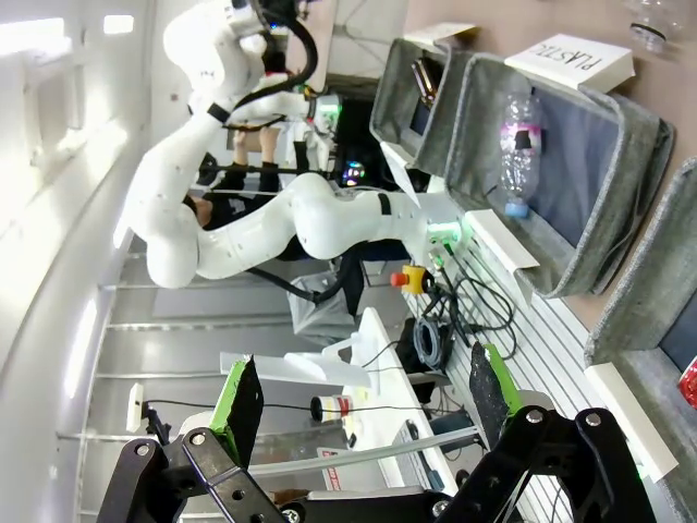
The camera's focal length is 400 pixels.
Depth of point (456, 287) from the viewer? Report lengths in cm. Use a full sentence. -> The distance between the camera and point (456, 287) comes out to 92.9 centimeters.
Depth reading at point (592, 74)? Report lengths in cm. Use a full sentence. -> Measured from the camera, point (592, 74) is 29.9 centimeters away.
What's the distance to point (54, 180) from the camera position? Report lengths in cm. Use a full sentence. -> Seen from the camera, point (54, 180) lies at a depth of 241.9 centimeters.
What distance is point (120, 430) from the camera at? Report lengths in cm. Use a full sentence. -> The estimated depth of point (120, 430) from the camera is 254.6 centimeters.
